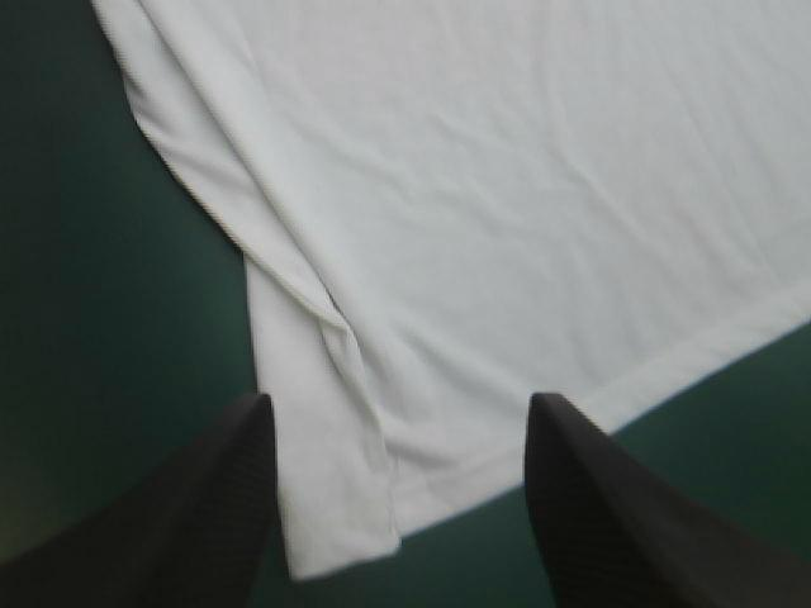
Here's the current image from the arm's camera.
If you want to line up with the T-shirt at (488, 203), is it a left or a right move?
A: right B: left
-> A
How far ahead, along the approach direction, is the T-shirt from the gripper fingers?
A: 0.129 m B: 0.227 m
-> B
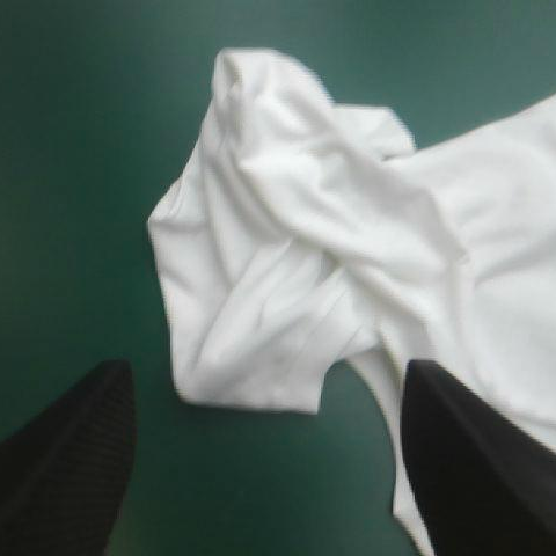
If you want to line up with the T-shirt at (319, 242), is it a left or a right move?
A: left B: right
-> B
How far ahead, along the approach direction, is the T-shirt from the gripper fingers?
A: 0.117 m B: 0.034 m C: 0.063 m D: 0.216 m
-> D
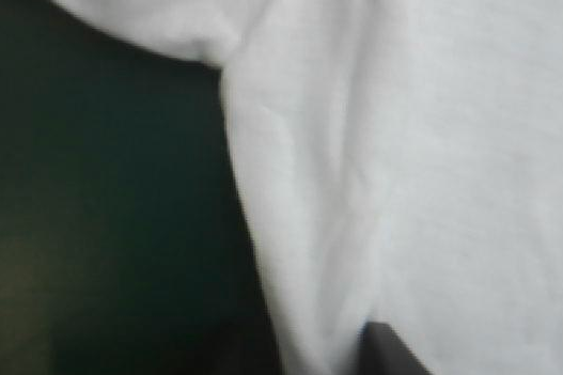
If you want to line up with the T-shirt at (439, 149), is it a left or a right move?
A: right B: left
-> A
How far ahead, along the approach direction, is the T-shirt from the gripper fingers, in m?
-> 0.018 m
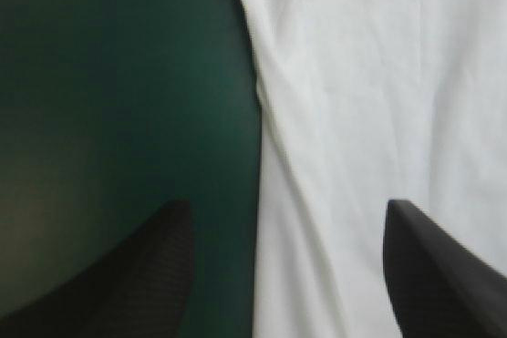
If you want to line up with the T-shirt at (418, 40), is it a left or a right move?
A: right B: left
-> A
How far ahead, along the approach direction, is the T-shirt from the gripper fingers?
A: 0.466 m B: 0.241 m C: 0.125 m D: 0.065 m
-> C
